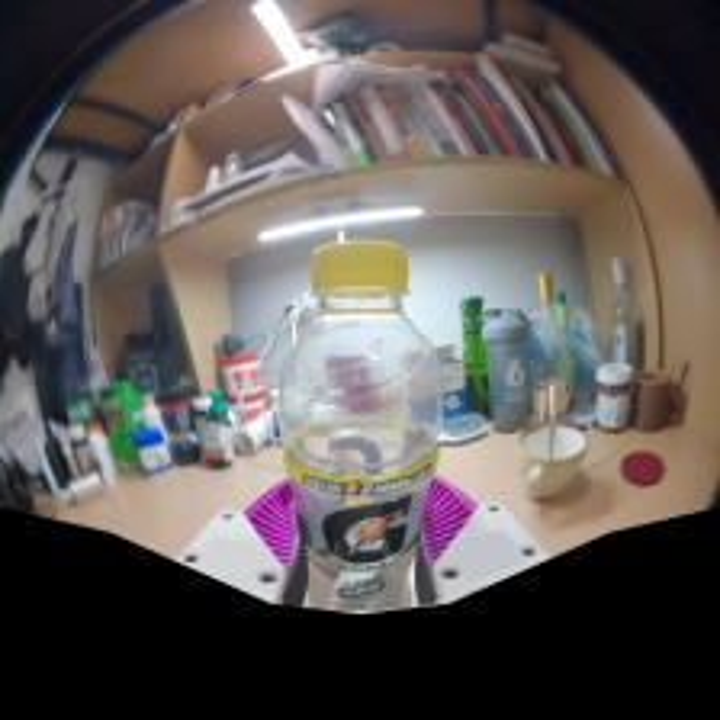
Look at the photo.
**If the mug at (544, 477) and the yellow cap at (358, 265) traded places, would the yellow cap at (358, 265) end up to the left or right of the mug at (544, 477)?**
right

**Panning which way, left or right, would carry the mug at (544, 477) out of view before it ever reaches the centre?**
left

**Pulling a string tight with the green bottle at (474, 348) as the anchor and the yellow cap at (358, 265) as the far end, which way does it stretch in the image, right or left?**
left

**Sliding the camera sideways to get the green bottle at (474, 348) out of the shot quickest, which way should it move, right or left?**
left

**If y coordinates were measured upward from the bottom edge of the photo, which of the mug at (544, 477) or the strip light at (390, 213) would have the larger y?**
the strip light

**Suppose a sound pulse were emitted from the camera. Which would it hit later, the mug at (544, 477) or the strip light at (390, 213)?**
the strip light

